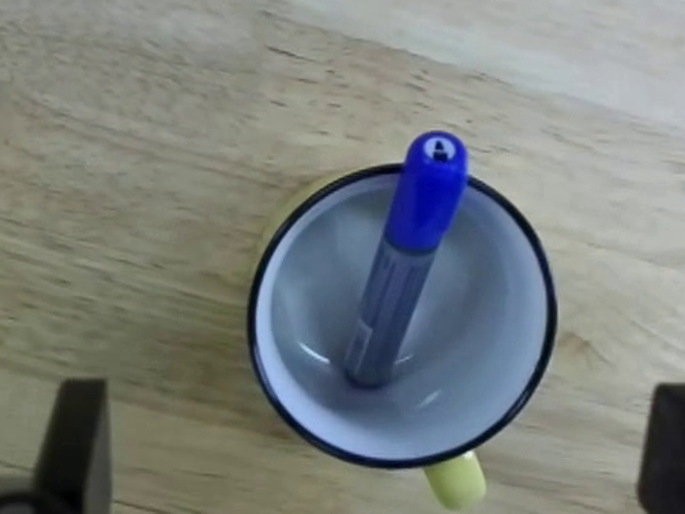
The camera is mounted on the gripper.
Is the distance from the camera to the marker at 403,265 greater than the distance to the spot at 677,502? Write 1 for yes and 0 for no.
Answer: 1
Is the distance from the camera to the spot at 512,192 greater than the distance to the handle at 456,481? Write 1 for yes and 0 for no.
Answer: 1
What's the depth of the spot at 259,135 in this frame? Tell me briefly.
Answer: The spot at 259,135 sits about 15 inches away.
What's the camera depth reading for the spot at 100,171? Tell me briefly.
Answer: That's 15 inches.
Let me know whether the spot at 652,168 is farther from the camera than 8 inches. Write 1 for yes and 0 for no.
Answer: 1
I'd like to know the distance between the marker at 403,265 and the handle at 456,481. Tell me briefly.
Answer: roughly 3 inches
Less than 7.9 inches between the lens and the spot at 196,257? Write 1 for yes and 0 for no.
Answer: 0
